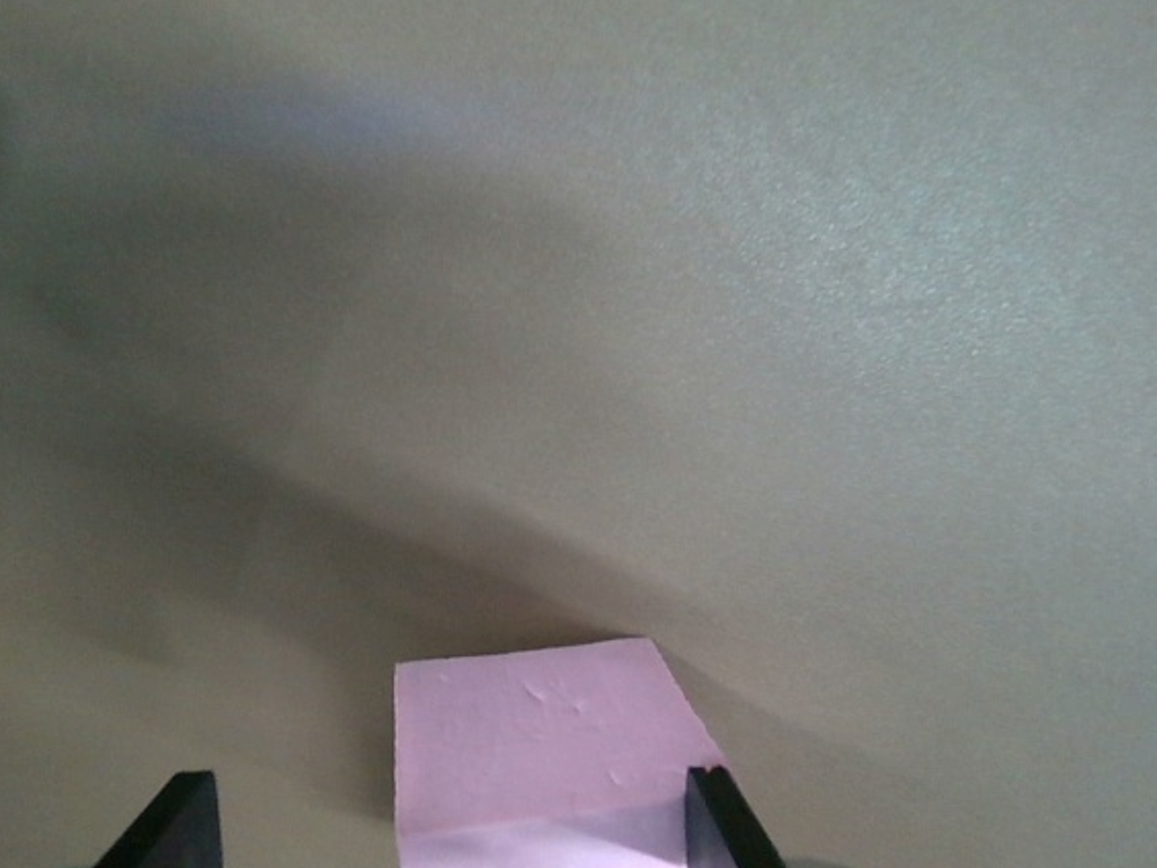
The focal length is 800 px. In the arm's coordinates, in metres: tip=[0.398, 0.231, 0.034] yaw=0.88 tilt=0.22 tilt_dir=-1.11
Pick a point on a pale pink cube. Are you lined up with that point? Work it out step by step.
Pale pink cube: pixel (532, 807)
Going straight down, the gripper lands at: (453, 778)
Offset right in the image ≈ 0.017 m
Offset up in the image ≈ 0.009 m, ignoring height (the point only appears below the landing spot because of the viewpoint)
Image right, in the arm's axes = (cos(yaw), sin(yaw)) = (cos(0.88), sin(0.88)) = (0.637, 0.771)
Image up, in the arm's axes = (-sin(yaw), cos(yaw)) = (-0.771, 0.637)
Move = offset right × image right + offset up × image up = 0.017 × (0.637, 0.771) + 0.009 × (-0.771, 0.637) = (0.004, 0.019) m
New position = tip + move = (0.398, 0.231) + (0.004, 0.019) = (0.402, 0.250) m
Length of the move = √(0.004² + 0.019²) = 0.019 m
Lined up (within 0.02 m)? 0.019 < 0.02, so yes
